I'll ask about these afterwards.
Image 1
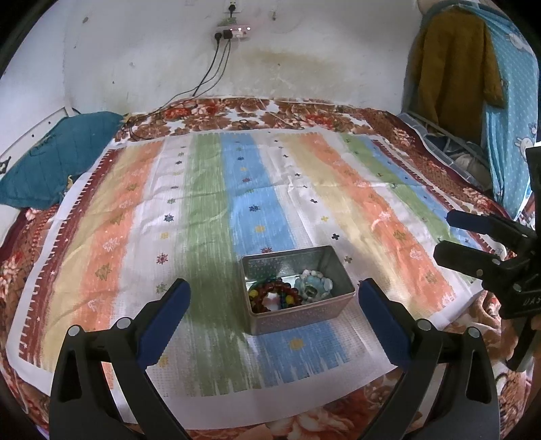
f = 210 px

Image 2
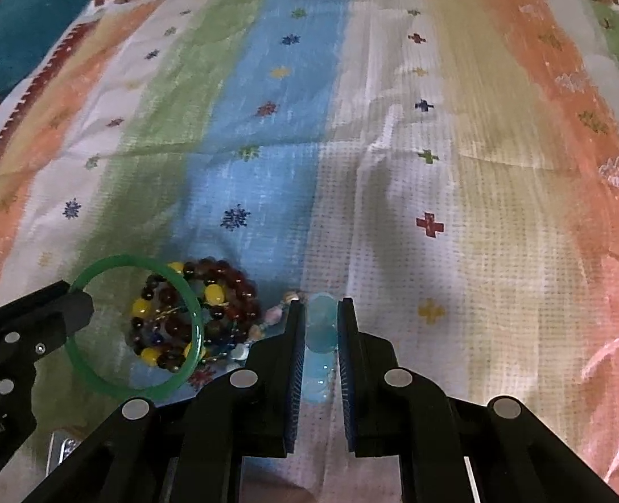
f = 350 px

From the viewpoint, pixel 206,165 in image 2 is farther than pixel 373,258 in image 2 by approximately fifty-eight millimetres.
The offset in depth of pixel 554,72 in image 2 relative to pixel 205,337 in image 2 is sixty-six millimetres.
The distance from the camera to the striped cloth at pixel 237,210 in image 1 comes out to four hundred forty-three millimetres.
